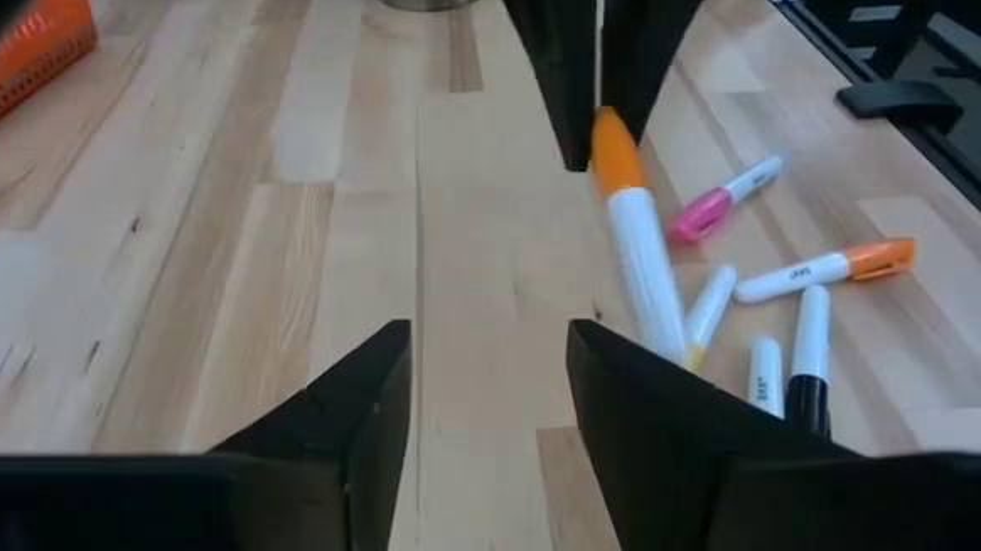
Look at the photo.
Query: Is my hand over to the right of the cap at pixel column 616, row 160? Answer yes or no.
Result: no
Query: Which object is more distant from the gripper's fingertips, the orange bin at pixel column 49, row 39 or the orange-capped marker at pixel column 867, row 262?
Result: the orange bin
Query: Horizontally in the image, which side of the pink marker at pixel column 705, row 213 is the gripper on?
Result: left
